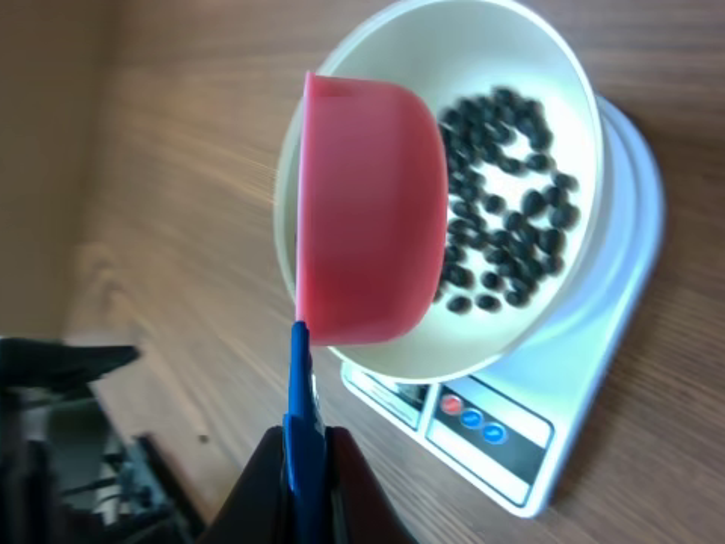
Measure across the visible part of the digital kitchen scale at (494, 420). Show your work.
True span ≈ 18.2 cm
Edge pixels: (429, 451), (664, 207)
Span in pixels = √((664 − 429)² + (451 − 207)²) = 339 px
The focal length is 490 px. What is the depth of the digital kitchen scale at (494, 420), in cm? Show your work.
Depth = focal length × true span ÷ span in pixels = 490 × 18.2 ÷ 339 = 26.3 cm
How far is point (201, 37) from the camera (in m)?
0.56
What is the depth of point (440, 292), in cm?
26.5
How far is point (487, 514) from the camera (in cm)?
29.0
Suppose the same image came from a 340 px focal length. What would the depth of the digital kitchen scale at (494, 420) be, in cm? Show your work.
Depth = focal length × true span ÷ span in pixels = 340 × 18.2 ÷ 339 = 18.3 cm
